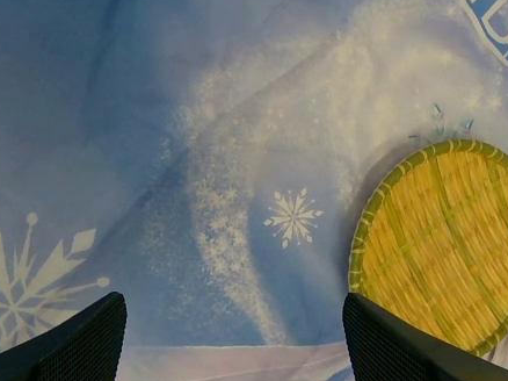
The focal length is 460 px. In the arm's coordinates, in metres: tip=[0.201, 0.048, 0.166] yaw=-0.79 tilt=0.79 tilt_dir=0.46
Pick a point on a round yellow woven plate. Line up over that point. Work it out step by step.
Round yellow woven plate: pixel (447, 251)
Spot straight below the gripper: (164, 245)
Gap right in the picture ≈ 0.217 m
Gap up in the picture ≈ -0.012 m
Picture right, in the arm's axes = (cos(yaw), sin(yaw)) = (cos(-0.79), sin(-0.79)) = (0.704, -0.710)
Picture up, in the arm's axes = (-sin(yaw), cos(yaw)) = (0.710, 0.704)
Move = gap right × picture right + gap up × picture up = 0.217 × (0.704, -0.710) + (-0.012) × (0.710, 0.704) = (0.144, -0.163) m
New position = tip + move = (0.201, 0.048) + (0.144, -0.163) = (0.345, -0.115) m
Length of the move = √(0.144² + (-0.163)²) = 0.217 m
Lined up before the move (within 0.02 m)? 0.217 ≥ 0.02, so no
